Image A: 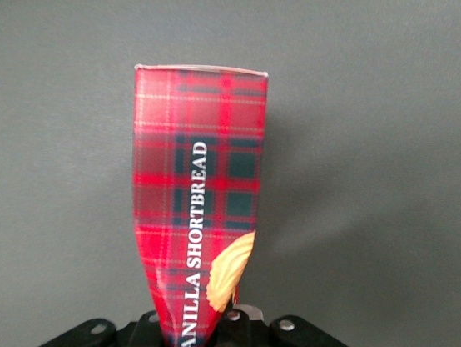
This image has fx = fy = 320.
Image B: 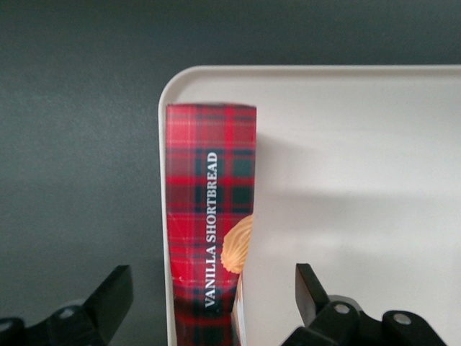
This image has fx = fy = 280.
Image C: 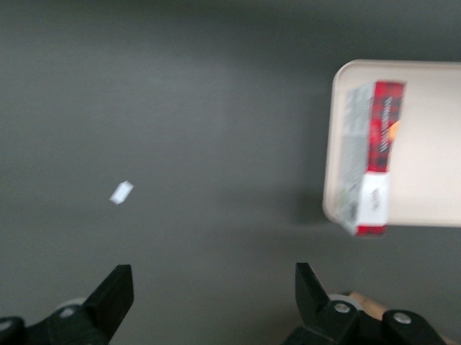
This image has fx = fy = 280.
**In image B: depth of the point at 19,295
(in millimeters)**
About 221 mm.

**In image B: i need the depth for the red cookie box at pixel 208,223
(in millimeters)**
About 124 mm.

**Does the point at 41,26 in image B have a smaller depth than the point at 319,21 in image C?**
Yes.

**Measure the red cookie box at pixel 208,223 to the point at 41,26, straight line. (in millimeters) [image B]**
About 209 mm.

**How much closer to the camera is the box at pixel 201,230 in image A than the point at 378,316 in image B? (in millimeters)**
137 mm.

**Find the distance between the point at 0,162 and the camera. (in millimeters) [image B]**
About 215 mm.

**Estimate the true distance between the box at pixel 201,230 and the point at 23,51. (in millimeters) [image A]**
About 190 mm.

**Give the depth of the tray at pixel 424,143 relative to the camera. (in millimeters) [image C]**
About 465 mm.

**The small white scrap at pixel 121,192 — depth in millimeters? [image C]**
About 484 mm.

